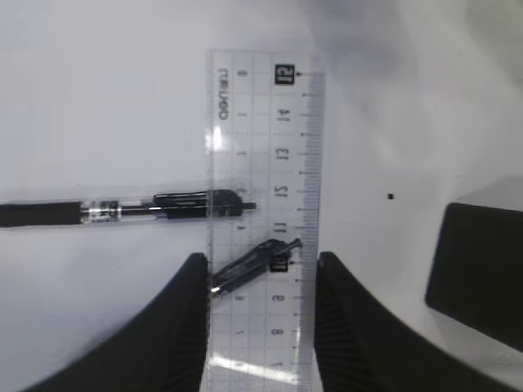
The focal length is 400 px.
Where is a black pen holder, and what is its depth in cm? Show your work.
Position in the image: (477, 270)
Edges: (473, 328), (487, 207)
Size in pixels = √((487 - 473)² + (328 - 207)²) = 122 px
Actual size ≈ 7.3 cm
Distance from the camera = focal length · actual size / size in pixels = 400 · 7.3 / 122 = 23.9 cm
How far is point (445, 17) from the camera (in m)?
0.275
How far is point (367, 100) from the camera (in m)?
0.261
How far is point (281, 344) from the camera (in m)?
0.116
